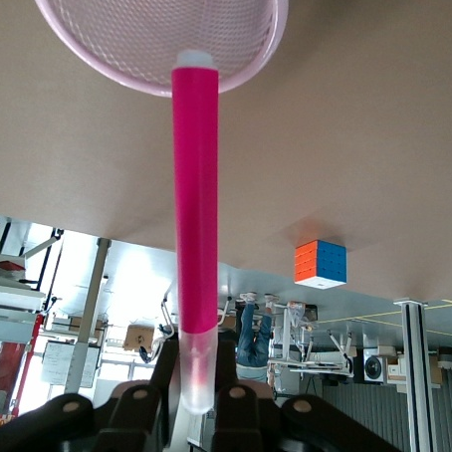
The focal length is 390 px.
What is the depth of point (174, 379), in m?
0.140
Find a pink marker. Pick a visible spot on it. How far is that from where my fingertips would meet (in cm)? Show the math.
Where the fingertips would meet: at (197, 363), depth ≈ 16.4 cm
Pink marker: at (196, 223), depth ≈ 12.1 cm
Forward = object depth − fingertip depth = 12.1 − 16.4 = -4.3 cm
Right of the fingertips ≈ 0.2 cm
Down from the fingertips ≈ -6.0 cm
Distance = √(forward² + right² + down²) = √((-4.3)² + 0.2² + (-6.0)²) = 7.4 cm
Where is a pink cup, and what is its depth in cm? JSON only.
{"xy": [239, 49], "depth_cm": 16.4}
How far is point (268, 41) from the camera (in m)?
0.144
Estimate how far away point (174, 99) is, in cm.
11.3
